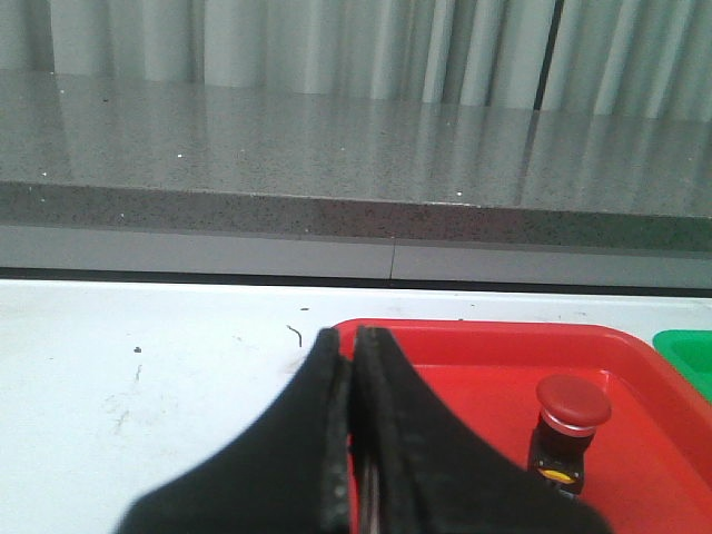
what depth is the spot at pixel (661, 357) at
Looks like 0.423 metres.
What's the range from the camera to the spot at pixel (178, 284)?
Its depth is about 0.533 metres.
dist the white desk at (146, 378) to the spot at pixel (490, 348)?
Looks like 0.265 metres.
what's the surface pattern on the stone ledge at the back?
speckled, like granite
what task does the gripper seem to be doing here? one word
Sorting
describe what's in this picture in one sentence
A dark gripper is over a white table with a red tray holding a small dark bottle-like item with a red cap, with part of a green object at the right edge and a speckled stone ledge and pale curtain behind.
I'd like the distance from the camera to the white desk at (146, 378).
Estimated at 0.400 metres.
